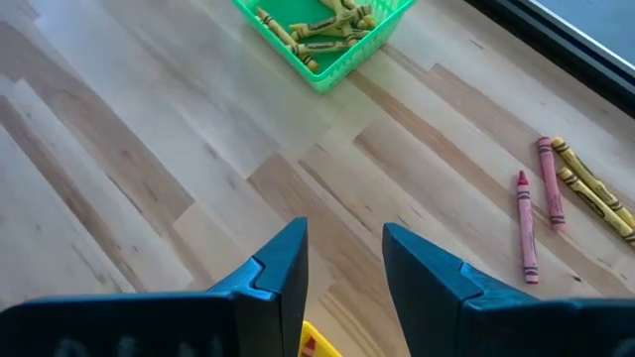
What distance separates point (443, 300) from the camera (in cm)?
6.7

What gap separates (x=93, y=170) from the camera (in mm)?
300

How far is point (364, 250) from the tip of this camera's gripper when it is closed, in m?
0.168

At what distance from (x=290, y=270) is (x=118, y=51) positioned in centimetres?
36.2

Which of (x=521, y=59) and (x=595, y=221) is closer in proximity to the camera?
(x=595, y=221)

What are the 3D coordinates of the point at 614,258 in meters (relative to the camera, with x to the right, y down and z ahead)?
(0.233, 0.064, 0.256)

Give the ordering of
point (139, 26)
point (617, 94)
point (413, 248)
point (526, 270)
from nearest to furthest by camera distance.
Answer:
1. point (413, 248)
2. point (526, 270)
3. point (617, 94)
4. point (139, 26)

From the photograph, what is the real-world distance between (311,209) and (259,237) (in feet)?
0.165

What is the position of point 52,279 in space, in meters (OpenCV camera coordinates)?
(-0.238, 0.088, 0.280)

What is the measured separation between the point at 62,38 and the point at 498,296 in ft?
1.468

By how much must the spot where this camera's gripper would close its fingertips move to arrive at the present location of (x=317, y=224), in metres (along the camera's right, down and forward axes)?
(-0.016, 0.021, 0.168)

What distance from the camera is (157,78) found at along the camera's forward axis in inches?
12.53

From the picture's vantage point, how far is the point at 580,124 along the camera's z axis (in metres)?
0.281

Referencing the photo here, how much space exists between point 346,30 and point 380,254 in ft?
0.670

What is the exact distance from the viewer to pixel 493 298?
0.197ft

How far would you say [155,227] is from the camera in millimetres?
285

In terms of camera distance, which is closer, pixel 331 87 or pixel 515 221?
pixel 515 221

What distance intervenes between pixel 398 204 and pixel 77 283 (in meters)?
0.286

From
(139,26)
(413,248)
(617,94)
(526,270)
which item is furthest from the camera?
(139,26)

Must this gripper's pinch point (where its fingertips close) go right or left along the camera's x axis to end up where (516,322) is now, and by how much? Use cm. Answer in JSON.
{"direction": "right", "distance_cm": 1.7}

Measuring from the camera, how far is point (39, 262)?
28.3 centimetres

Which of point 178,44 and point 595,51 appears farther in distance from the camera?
point 178,44

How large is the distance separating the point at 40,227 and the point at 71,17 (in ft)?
0.732

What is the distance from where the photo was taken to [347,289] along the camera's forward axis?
0.264m

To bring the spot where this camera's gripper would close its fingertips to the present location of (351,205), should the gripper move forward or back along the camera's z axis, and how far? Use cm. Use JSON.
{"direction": "forward", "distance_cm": 17.0}

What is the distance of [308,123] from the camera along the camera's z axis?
29.8 centimetres

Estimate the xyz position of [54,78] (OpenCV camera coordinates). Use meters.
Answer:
(-0.275, -0.102, 0.325)
